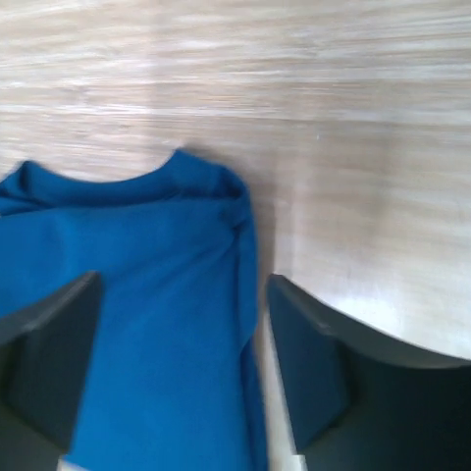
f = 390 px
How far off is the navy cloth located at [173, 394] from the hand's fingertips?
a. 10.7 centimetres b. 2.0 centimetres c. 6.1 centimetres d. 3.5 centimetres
a

